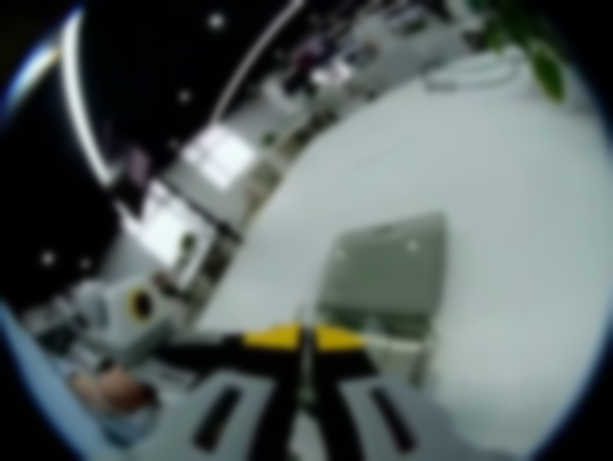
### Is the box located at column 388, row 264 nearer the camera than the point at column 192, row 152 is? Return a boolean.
true

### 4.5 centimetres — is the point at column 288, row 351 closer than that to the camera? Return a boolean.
false

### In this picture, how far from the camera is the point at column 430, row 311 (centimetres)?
13.0

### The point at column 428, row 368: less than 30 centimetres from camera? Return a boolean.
true

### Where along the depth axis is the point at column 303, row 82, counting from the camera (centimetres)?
273.2

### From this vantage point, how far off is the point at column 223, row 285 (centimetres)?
70.3

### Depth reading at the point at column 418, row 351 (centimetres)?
14.5

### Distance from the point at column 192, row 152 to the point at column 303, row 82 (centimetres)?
327.9

